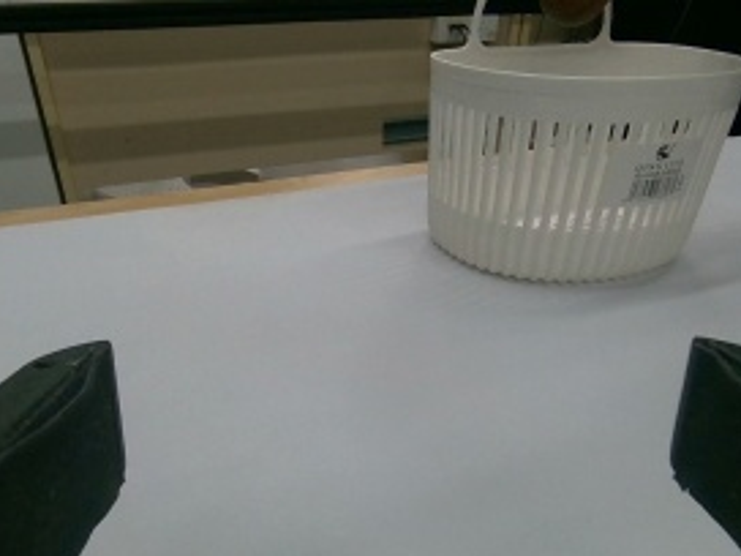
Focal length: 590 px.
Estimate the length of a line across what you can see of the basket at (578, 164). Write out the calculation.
True size ≈ 14.8 cm
Edges: (432, 93), (705, 195)
Size in the image = sqrt((705 - 432)^2 + (195 - 93)^2) = 291 px
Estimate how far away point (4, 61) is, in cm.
116.5
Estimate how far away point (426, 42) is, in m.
1.469
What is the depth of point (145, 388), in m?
0.235
